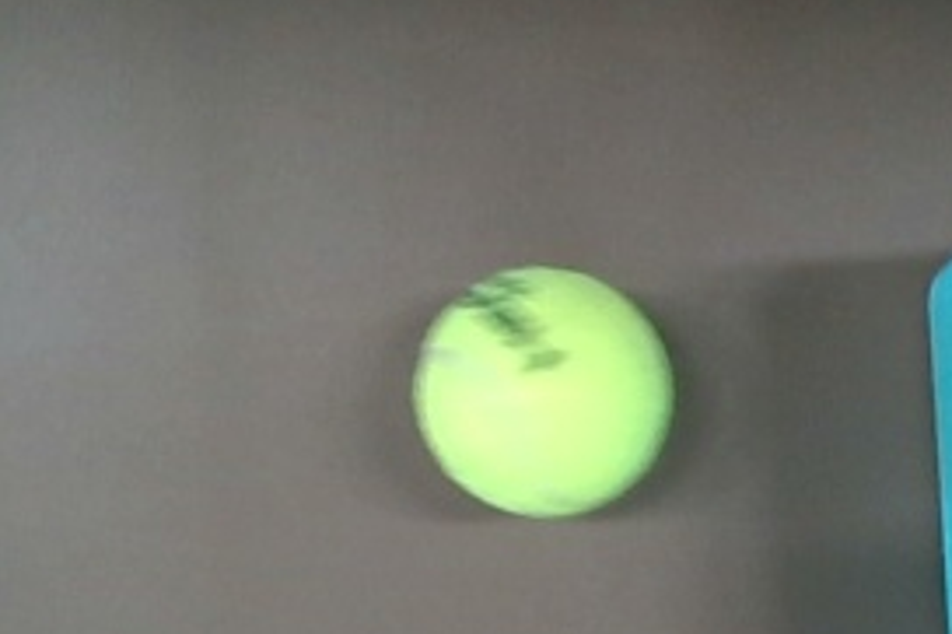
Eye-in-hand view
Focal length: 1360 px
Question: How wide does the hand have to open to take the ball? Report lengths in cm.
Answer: 7.0 centimeters.

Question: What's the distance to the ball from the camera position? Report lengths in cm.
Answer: 34.4 centimeters.

